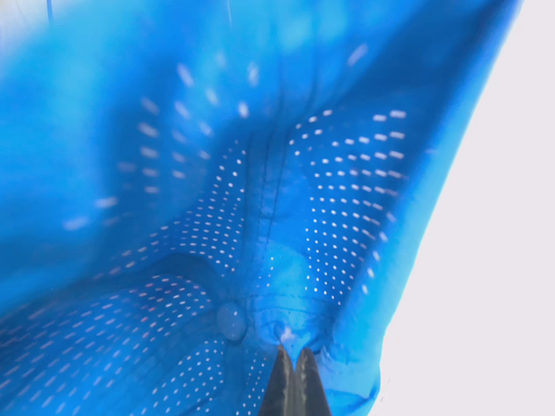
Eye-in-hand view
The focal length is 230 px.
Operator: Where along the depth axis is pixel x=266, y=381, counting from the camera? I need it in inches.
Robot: ~5.4 inches.
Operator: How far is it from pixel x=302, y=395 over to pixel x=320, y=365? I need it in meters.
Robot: ~0.066 meters.
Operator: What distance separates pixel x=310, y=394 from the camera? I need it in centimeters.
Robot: ~6.4 centimeters.
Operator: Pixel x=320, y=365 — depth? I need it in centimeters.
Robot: ~12.2 centimeters.
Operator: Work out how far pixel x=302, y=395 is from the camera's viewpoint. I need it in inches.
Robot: ~2.6 inches.
